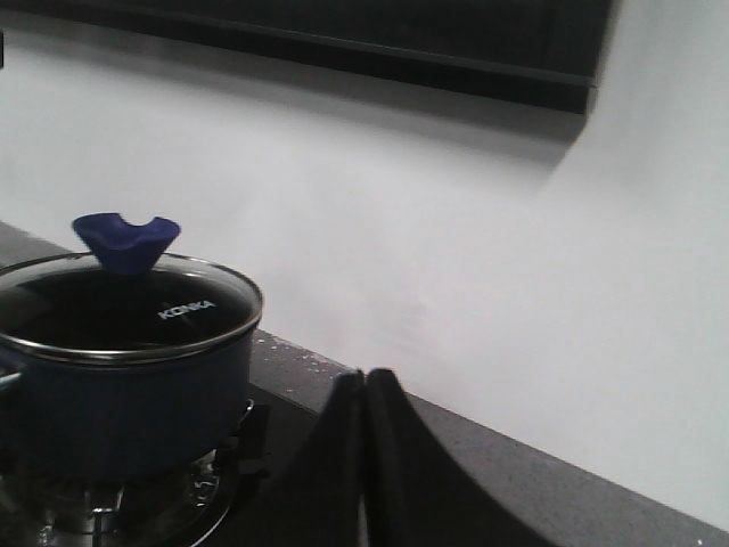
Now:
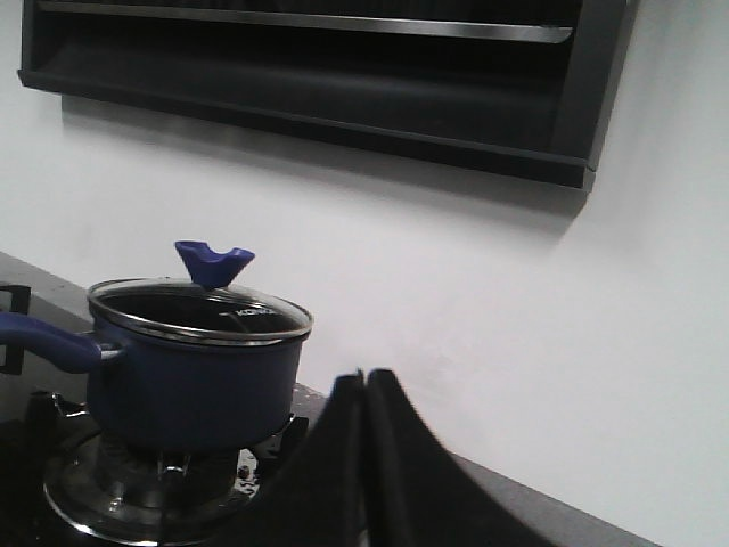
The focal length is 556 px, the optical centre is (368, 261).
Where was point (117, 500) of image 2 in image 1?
[47, 530]
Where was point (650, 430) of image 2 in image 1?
[647, 380]
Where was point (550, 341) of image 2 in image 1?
[539, 287]
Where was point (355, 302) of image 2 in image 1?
[319, 245]
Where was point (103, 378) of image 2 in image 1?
[2, 405]
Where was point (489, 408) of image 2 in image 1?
[471, 358]
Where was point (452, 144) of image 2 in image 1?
[424, 61]
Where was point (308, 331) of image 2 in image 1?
[257, 318]
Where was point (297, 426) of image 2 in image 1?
[257, 416]
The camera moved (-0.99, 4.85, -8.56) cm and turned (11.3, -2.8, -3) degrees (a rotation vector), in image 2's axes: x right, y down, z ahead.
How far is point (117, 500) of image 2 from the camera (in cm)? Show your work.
In image 1: (47, 530)
Lens distortion: small
Corrected for the turn = (47, 530) rotated by (-11.3, 2.8, 3) degrees = (28, 652)
Parallax in y = 652 − 500 = 152 px
Pixels from centre = 652 − 261 = 391 px
Depth = (focal length × move down − pixels from centre × move ahead) / parallax = (556 × 4.85 − 391 × (-8.56)) / 152 = (2696.6 − (-3346.96)) / 152 = 6043.56 / 152 = 39.8 cm
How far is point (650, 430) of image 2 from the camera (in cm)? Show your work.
In image 1: (647, 380)
Lens distortion: small
Corrected for the turn = (647, 380) rotated by (-11.3, 2.8, 3) degrees = (693, 524)
Parallax in y = 524 − 430 = 94 px
Pixels from centre = 524 − 261 = 263 px
Depth = (focal length × move down − pixels from centre × move ahead) / parallax = (556 × 4.85 − 263 × (-8.56)) / 94 = (2696.6 − (-2251.28)) / 94 = 4947.88 / 94 = 52.6 cm
